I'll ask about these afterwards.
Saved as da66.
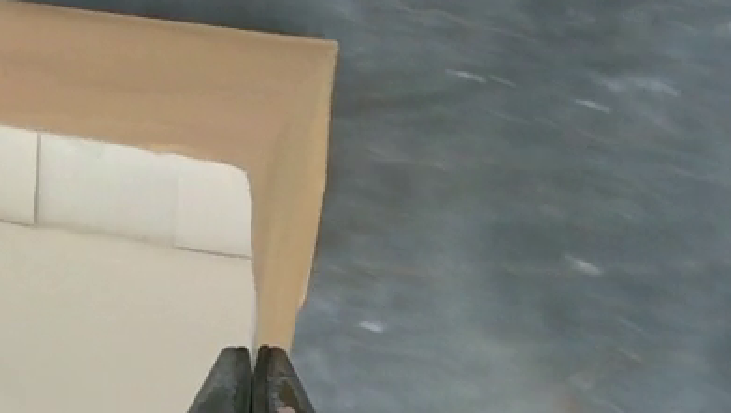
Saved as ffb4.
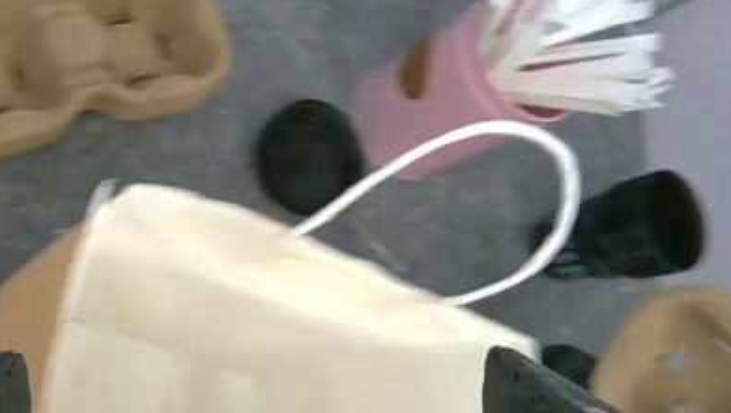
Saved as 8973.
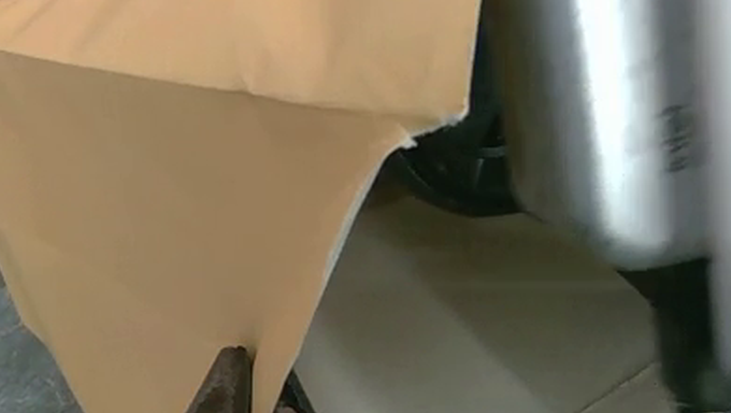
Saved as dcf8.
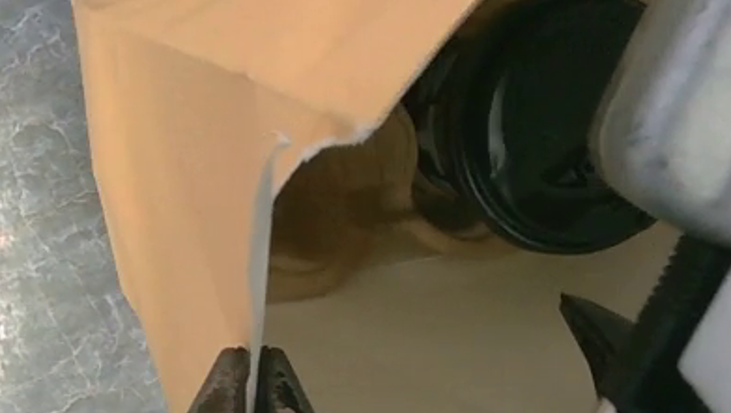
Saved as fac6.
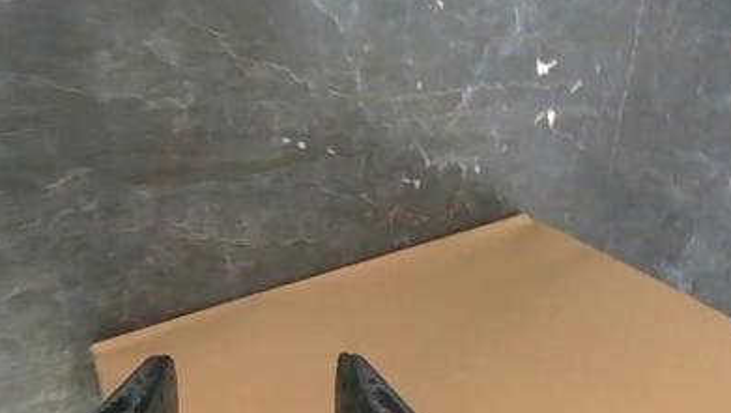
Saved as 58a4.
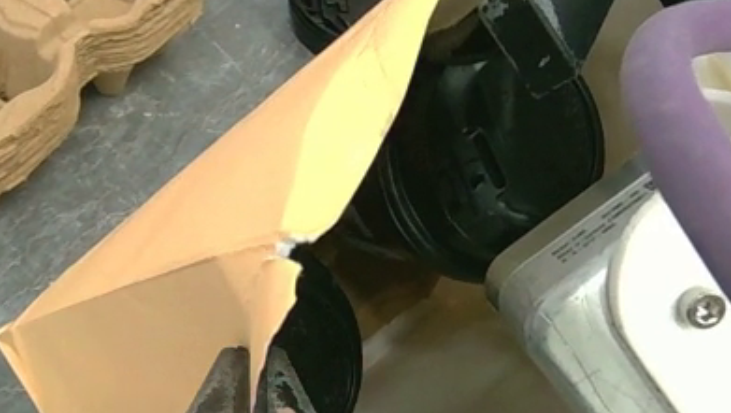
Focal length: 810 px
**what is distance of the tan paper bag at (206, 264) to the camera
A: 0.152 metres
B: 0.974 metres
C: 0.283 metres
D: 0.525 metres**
A

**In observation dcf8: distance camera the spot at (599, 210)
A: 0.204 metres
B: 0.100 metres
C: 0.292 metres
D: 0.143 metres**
C

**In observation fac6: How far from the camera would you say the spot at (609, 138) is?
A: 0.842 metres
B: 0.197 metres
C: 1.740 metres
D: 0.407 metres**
D

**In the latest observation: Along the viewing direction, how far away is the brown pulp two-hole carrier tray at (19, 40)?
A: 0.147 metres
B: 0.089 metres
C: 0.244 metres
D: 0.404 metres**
D

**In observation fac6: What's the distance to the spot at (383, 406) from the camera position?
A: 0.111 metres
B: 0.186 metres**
A

